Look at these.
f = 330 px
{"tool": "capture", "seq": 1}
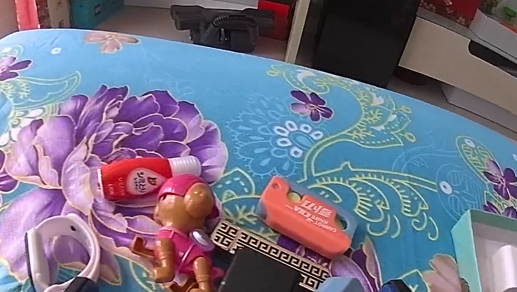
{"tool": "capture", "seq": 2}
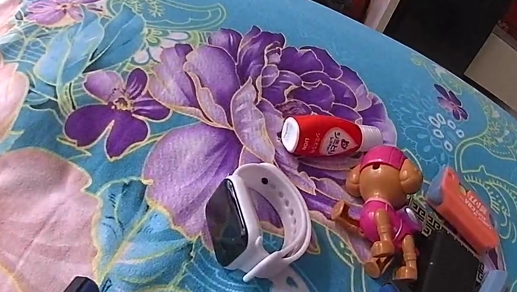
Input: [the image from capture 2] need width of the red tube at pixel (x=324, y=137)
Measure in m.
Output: I'd put it at 0.03 m.
